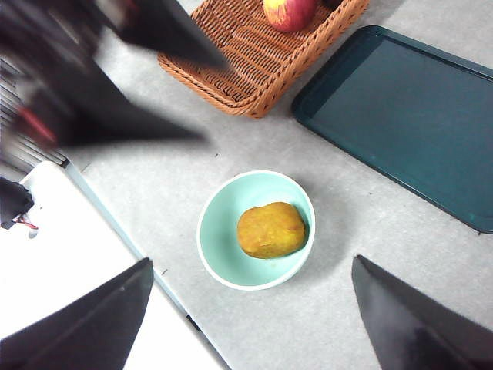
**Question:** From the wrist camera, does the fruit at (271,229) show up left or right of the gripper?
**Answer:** Right

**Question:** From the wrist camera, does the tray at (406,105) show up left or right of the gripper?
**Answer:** Right

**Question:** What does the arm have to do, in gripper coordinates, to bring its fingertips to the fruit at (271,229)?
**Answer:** Right by 1.8 cm, down by 9.3 cm and forward by 19.8 cm

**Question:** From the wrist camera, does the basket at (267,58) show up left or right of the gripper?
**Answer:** Right

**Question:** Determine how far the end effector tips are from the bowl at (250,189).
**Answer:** 26.1 cm

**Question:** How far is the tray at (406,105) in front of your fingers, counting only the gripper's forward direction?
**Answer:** 29.6 cm

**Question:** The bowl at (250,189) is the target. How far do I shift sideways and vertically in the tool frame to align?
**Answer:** Left by 0.2 cm and down by 7.2 cm

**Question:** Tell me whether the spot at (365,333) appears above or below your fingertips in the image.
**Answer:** Below

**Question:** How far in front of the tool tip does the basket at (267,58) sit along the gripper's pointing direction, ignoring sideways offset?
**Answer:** 40.9 cm

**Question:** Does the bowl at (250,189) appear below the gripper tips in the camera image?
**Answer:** No

